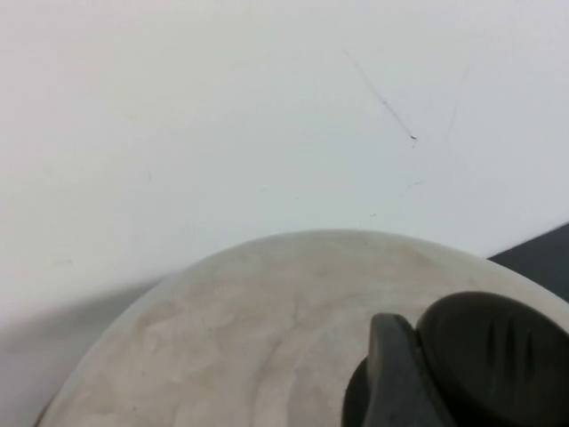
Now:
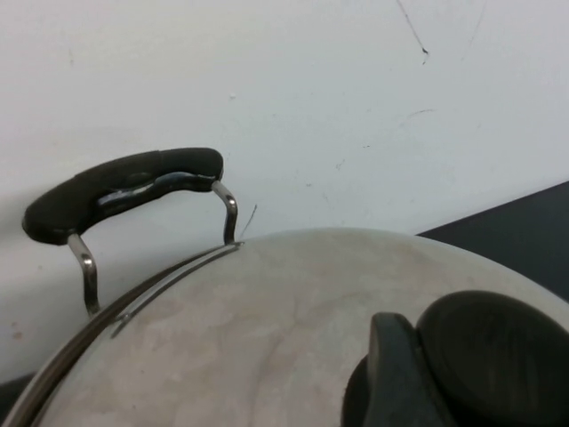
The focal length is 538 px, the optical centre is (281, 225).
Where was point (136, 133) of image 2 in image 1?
[188, 233]
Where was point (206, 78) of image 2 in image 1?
[240, 187]
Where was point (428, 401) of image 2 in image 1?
on the gripper
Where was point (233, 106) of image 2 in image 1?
[261, 205]
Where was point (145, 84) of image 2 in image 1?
[195, 197]
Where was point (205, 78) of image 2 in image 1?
[239, 187]
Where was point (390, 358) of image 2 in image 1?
on the gripper
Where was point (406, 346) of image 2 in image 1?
on the gripper
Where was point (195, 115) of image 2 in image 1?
[232, 215]
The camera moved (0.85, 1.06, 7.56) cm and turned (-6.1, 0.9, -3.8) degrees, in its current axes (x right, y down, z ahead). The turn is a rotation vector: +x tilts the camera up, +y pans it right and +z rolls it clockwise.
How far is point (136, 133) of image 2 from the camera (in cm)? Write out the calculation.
Match in image 1: (188, 233)
Lens distortion: small
Without the rotation = (188, 233) rotated by (6.1, -0.9, 3.8) degrees = (180, 169)
Disparity in x = 180 − 136 = 44 px
Pixels from centre = 180 − 281 = -101 px
Depth = (focal length × move right − pixels from centre × move ahead) / disparity = (538 × 0.85 − (-101) × 7.56) / 44 = (457.3 − (-763.56)) / 44 = 1220.86 / 44 = 27.7 cm
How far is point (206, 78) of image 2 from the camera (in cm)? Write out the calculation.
Match in image 1: (240, 187)
Lens distortion: small
Without the rotation = (240, 187) rotated by (6.1, -0.9, 3.8) degrees = (235, 126)
Disparity in y = 126 − 78 = 48 px
Pixels from centre = 126 − 225 = -99 px
Depth = (focal length × move down − pixels from centre × move ahead) / disparity = (538 × 1.06 − (-99) × 7.56) / 48 = (570.28 − (-748.44)) / 48 = 1318.72 / 48 = 27.5 cm
